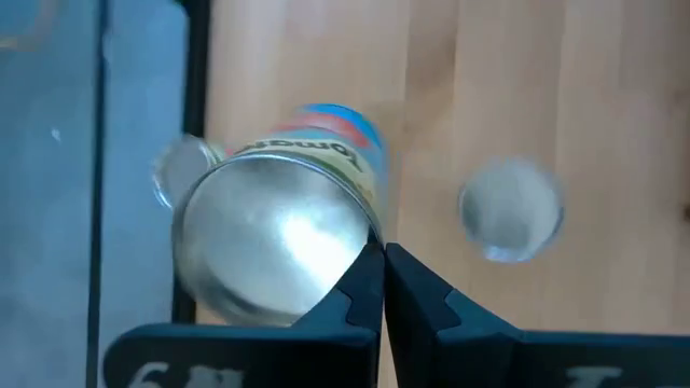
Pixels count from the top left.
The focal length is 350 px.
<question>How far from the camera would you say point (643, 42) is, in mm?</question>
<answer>about 297 millimeters</answer>
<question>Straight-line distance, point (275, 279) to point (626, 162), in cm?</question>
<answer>about 32.9 centimeters</answer>
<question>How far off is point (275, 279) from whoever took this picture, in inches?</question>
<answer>about 4.6 inches</answer>
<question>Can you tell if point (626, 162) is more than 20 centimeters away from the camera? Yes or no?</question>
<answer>yes</answer>
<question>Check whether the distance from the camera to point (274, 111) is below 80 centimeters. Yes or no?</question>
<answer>yes</answer>
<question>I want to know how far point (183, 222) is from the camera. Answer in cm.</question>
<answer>about 10.9 centimeters</answer>
